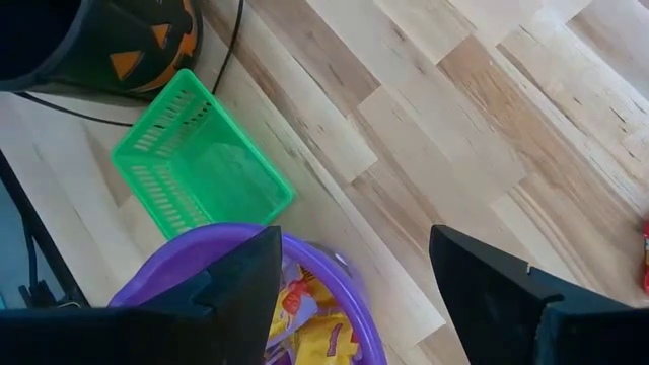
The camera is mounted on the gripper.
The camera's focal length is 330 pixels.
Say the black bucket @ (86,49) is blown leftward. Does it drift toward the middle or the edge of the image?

the edge

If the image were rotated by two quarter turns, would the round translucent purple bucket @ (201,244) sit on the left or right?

right

